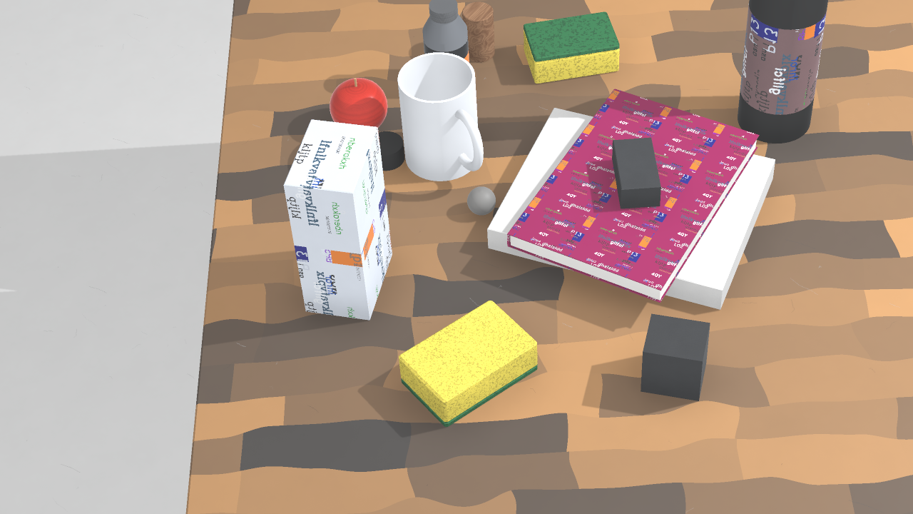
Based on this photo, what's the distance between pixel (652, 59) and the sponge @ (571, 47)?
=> I'd say 0.10 meters.
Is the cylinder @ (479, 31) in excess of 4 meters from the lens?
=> no
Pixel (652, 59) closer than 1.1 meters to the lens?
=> no
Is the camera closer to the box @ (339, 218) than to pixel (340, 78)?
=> yes
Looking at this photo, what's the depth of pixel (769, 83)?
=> It's roughly 1.64 meters from the lens.
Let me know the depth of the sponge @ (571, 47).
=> It's about 1.75 meters away.
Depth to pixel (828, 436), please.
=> I'd say 1.43 meters.
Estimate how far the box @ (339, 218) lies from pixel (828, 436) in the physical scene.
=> Somewhere around 0.47 meters.
